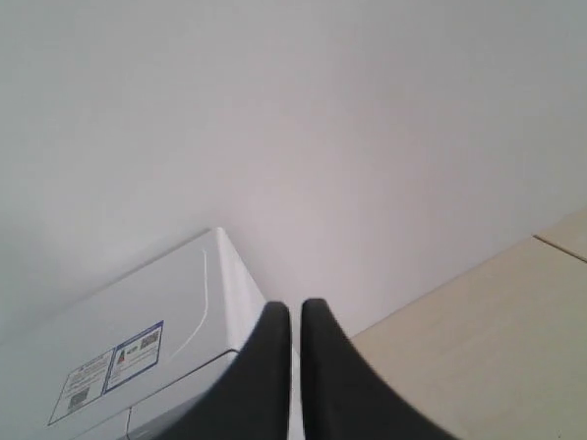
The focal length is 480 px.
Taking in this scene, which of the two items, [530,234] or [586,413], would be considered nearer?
[586,413]

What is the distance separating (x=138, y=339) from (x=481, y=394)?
0.36m

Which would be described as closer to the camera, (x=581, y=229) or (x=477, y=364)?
(x=477, y=364)

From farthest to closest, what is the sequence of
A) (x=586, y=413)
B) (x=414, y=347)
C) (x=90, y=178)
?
(x=414, y=347), (x=90, y=178), (x=586, y=413)

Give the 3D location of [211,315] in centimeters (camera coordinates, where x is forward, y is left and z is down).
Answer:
(39.1, 6.5, 7.7)

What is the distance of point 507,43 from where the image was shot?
22.60 inches

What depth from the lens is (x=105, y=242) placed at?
0.57 meters

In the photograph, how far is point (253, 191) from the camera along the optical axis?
1.905 feet

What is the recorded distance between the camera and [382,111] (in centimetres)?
57.5

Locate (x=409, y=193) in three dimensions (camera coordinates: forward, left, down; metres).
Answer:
(0.629, -0.151, -0.034)

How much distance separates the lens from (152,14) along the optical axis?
0.48m

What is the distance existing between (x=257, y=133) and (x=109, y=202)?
184mm

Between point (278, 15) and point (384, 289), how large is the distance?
38.7cm

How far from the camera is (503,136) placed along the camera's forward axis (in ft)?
2.05

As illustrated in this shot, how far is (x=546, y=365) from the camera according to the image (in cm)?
51.3

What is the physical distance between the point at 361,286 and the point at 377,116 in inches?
9.29

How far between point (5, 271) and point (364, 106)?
0.46m

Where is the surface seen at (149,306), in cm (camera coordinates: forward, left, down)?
(46.9, 13.8, 8.3)

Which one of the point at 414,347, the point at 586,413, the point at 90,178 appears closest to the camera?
the point at 586,413

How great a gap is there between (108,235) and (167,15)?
0.25m

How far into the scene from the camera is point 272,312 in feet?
0.35

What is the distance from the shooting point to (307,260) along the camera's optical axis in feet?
2.09

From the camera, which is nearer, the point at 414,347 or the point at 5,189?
the point at 5,189
